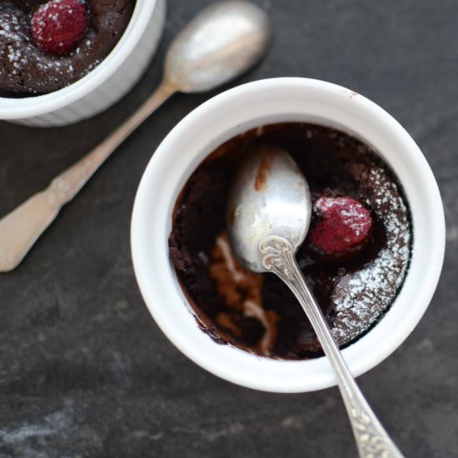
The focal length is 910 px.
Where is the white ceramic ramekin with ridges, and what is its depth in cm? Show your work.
Location: (246, 118)
Opposite edges: (149, 308), (414, 143)
Size in pixels = √((414 − 149)² + (308 − 143)²) = 312 px
Real size ≈ 8.9 cm
Depth = focal length × real size ÷ size in pixels = 910 × 8.9 ÷ 312 = 26.0 cm
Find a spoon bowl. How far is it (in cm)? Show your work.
Location: (267, 205)
Opposite edges: (252, 270), (279, 146)
Size in pixels = √((279 − 252)² + (270 − 146)²) = 127 px
Real size ≈ 3.8 cm
Depth = focal length × real size ÷ size in pixels = 910 × 3.8 ÷ 127 = 27.2 cm
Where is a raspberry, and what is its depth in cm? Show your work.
Location: (340, 225)
Opposite edges: (311, 241), (367, 210)
Size in pixels = √((367 − 311)² + (241 − 210)²) = 64 px
Real size ≈ 1.9 cm
Depth = focal length × real size ÷ size in pixels = 910 × 1.9 ÷ 64 = 27.0 cm
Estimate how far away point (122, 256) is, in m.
0.31
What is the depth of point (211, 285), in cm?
29.3
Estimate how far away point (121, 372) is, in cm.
30.8
